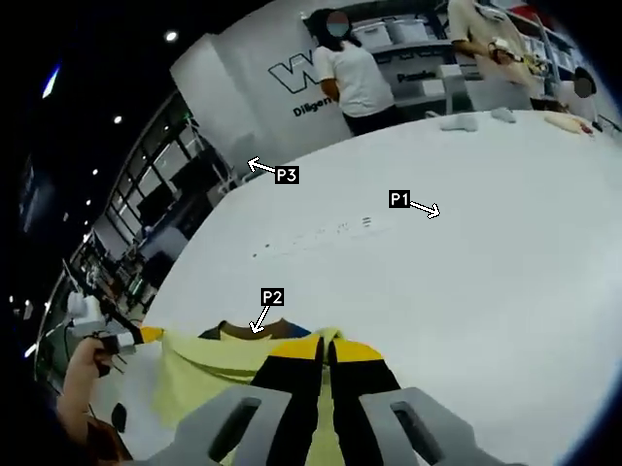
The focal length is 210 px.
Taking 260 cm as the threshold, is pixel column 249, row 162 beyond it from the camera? no
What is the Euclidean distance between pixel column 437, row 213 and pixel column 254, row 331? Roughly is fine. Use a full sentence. The direct distance between pixel column 437, row 213 and pixel column 254, row 331 works out to 31 cm.
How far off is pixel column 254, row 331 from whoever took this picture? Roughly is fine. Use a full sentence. The camera is separated from pixel column 254, row 331 by 25 cm.
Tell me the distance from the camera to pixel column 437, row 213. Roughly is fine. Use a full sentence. The depth at pixel column 437, row 213 is 27 cm.
